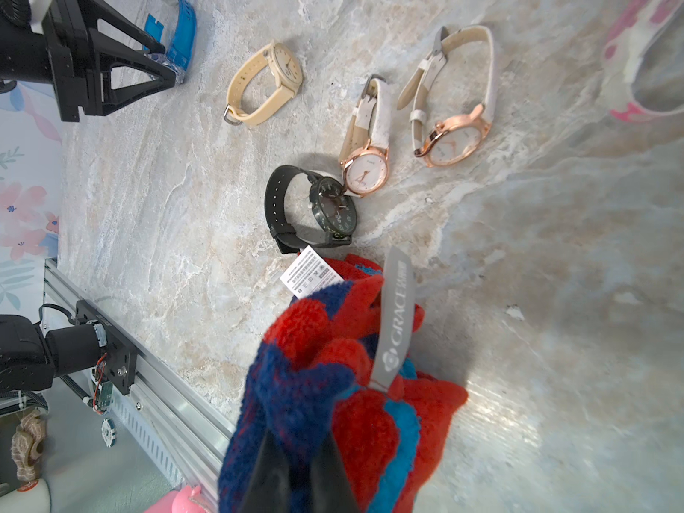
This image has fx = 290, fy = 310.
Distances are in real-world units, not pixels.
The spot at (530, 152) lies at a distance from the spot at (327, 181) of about eleven centimetres.
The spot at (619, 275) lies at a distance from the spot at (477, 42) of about thirteen centimetres.
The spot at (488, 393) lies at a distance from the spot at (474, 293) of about five centimetres.
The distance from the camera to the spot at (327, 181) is nineteen centimetres.
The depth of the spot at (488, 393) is eighteen centimetres.
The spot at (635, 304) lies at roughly fifteen centimetres from the camera.
